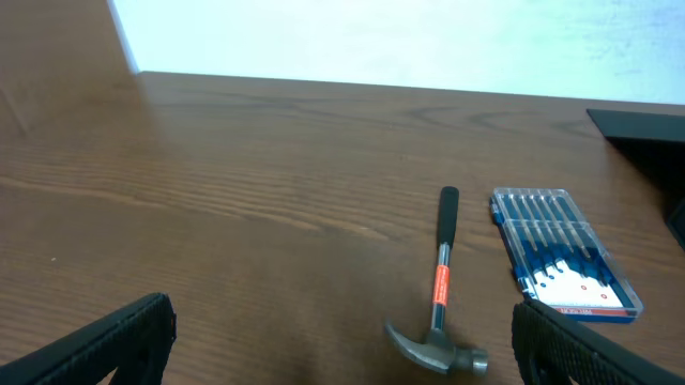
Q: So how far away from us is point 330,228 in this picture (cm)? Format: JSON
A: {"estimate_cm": 32}
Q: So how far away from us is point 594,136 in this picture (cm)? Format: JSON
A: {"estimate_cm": 44}
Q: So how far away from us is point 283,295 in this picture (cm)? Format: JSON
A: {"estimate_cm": 26}
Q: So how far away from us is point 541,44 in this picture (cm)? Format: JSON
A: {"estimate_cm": 49}
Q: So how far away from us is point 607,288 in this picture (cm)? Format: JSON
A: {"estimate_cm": 25}
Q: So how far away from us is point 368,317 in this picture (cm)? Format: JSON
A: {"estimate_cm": 25}
